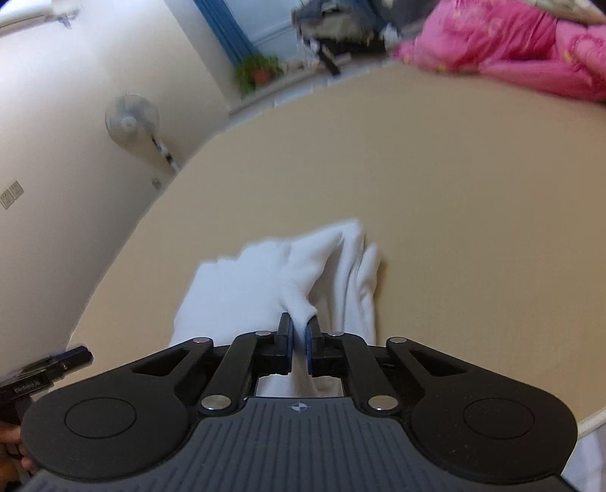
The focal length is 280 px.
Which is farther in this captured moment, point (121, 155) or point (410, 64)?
point (121, 155)

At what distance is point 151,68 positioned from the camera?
1654 mm

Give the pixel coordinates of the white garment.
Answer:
(280,276)

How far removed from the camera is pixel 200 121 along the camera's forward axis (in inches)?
79.07

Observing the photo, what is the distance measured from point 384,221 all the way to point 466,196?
12.4 centimetres

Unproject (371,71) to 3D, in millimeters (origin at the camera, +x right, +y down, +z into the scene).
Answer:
(336, -903, 1169)

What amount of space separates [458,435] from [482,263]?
269 mm

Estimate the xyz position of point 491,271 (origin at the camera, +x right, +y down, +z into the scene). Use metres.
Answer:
(0.195, 0.018, 0.248)

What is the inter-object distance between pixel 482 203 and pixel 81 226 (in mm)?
2056

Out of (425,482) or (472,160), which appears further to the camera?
(472,160)

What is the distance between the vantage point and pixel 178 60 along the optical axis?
1651 mm

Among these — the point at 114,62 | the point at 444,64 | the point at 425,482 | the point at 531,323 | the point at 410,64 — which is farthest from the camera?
the point at 114,62

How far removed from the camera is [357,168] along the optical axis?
51.2cm

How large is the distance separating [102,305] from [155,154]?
1865 mm

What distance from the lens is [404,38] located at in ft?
4.807

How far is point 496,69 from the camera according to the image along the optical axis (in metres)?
0.561

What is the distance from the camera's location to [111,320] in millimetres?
527

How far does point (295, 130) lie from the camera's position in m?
0.870
